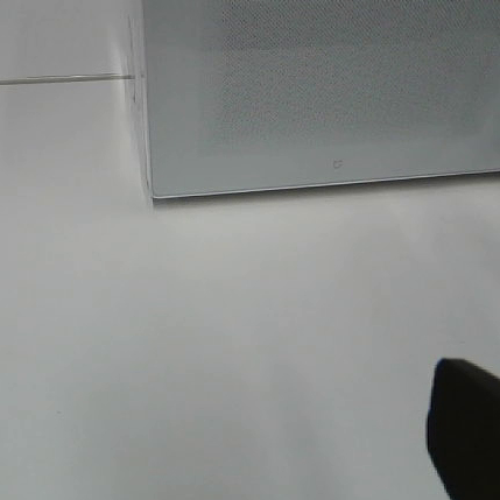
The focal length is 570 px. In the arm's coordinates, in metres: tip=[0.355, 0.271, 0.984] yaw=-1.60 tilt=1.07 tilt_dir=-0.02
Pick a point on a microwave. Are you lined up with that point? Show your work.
Microwave: pixel (259, 93)
Spot straight below the gripper: below the picture
Offset right in the picture ≈ 0.045 m
Offset up in the picture ≈ 0.316 m
Picture right, in the arm's axes = (cos(yaw), sin(yaw)) = (cos(-1.60), sin(-1.60)) = (-0.029, -1.000)
Picture up, in the arm's axes = (-sin(yaw), cos(yaw)) = (1.000, -0.029)
Move = offset right · picture right + offset up · picture up = 0.045 · (-0.029, -1.000) + 0.316 · (1.000, -0.029) = (0.315, -0.054) m
Goal = tip + move = (0.355, 0.271) + (0.315, -0.054) = (0.670, 0.217) m
Length of the move = √(0.315² + (-0.054)²) = 0.320 m
Lined up (within 0.02 m)? 0.320 ≥ 0.02, so no
